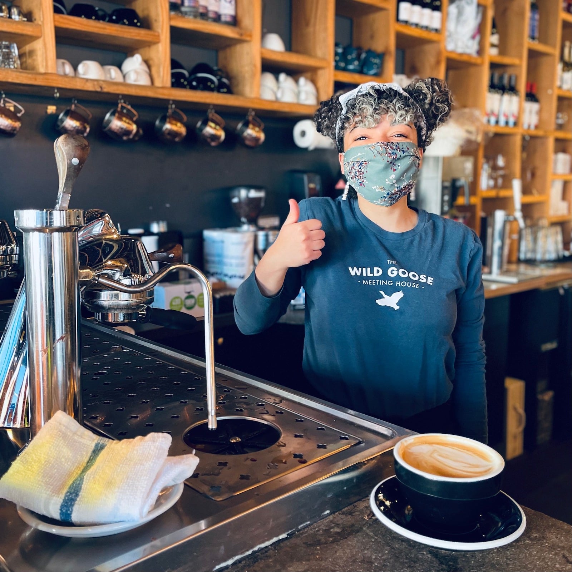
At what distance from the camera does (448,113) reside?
55.9 inches

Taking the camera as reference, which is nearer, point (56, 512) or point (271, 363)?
point (56, 512)

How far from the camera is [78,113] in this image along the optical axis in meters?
2.19

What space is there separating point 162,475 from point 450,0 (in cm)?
339

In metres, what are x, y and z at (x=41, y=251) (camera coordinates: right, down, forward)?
(-0.29, -0.04, 0.73)

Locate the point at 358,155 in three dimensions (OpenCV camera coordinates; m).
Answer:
(0.16, -0.29, 1.37)

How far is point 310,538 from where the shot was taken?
0.69 metres

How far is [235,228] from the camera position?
2752 millimetres

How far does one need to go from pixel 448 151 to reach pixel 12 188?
6.81 feet

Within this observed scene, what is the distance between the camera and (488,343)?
114 inches

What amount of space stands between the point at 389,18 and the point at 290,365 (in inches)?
69.0

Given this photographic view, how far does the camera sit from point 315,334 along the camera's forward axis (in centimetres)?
141

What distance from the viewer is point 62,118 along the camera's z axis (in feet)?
7.17

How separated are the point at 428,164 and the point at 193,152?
1.27 meters

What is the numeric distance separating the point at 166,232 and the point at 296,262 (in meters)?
1.41

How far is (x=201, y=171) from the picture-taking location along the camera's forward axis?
2707 mm

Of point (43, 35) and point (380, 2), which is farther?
point (380, 2)

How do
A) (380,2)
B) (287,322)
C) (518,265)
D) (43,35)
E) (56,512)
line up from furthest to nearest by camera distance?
(518,265)
(380,2)
(287,322)
(43,35)
(56,512)

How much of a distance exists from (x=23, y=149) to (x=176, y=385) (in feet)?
4.82

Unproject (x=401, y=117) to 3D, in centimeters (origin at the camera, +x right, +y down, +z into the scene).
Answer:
(25, -37, 135)

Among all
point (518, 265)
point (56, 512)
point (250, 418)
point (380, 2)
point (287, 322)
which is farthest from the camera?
point (518, 265)

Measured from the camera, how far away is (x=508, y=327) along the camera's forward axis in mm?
3199

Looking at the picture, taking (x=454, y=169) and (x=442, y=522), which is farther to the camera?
(x=454, y=169)
